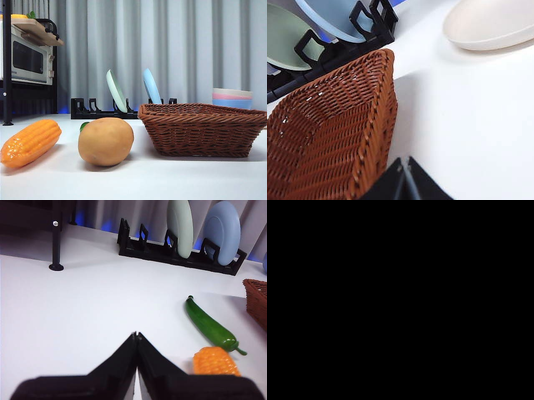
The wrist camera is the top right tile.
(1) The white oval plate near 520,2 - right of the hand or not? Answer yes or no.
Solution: yes
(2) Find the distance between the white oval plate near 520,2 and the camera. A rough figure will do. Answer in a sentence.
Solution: The white oval plate near 520,2 is at a depth of 405 mm.
